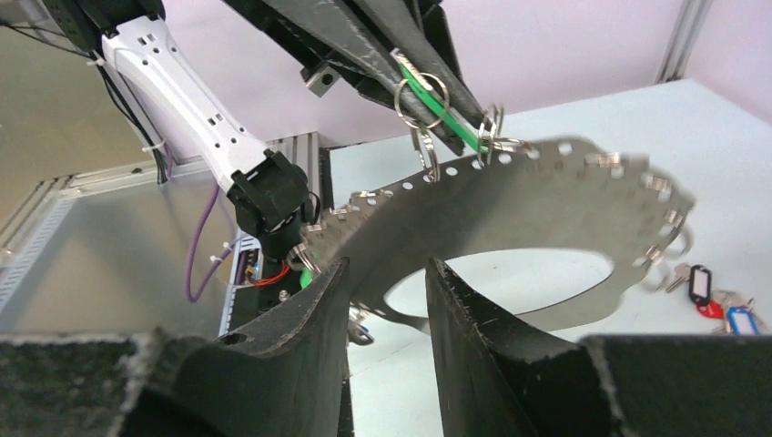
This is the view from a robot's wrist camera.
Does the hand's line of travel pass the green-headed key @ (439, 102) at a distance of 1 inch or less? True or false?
false
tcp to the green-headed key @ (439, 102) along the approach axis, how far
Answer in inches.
about 1.3 inches
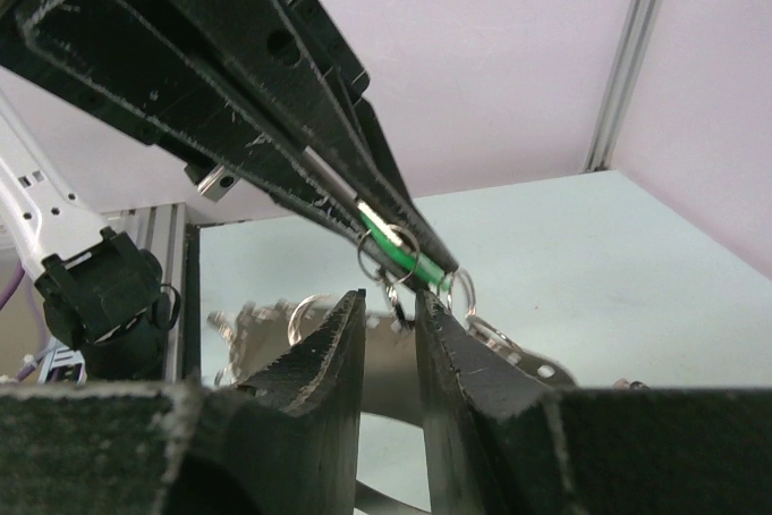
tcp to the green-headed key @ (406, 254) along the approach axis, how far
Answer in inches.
about 0.3 inches
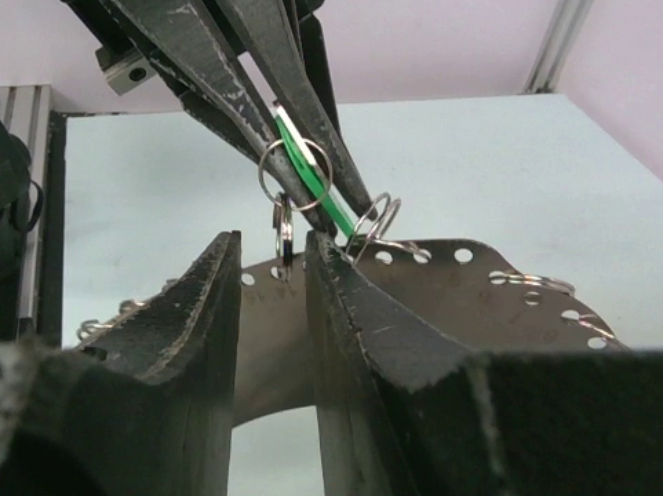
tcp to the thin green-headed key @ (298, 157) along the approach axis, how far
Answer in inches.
about 0.6 inches
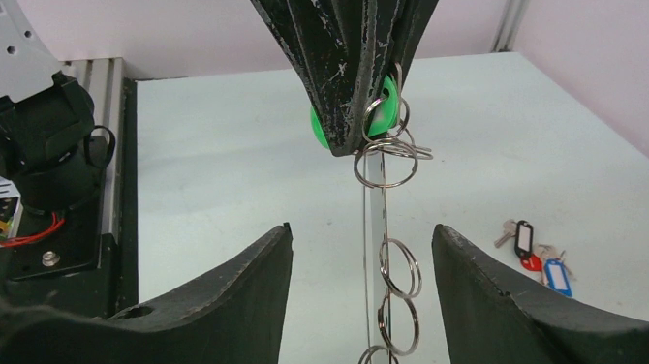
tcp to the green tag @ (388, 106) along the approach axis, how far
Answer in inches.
about 1.0 inches
